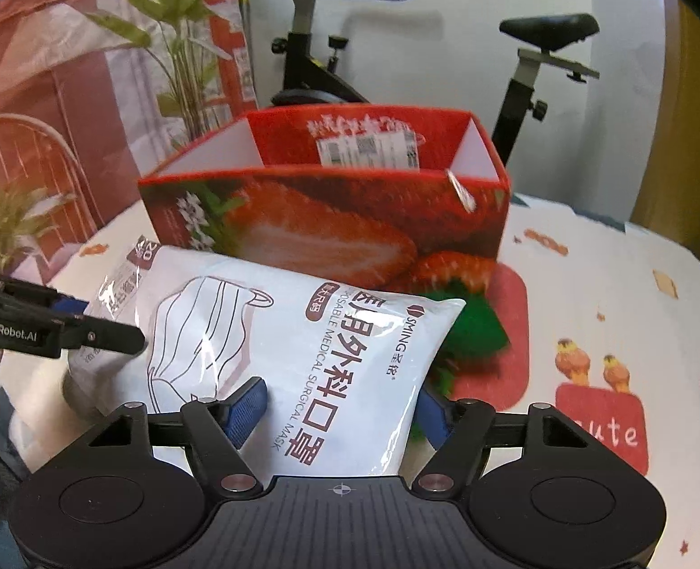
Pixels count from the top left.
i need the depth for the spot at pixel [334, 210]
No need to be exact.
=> Somewhere near 218 mm.
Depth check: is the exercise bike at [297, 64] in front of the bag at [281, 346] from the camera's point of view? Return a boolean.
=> False
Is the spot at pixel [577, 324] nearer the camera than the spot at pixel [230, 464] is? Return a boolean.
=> False
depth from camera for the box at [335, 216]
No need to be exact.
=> I'd say 221 mm.
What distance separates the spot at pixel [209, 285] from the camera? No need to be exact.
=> About 174 mm.
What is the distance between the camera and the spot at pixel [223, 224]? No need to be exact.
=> The camera is 252 mm from the spot at pixel [223, 224].
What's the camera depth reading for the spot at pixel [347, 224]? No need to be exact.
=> It's 222 mm away.
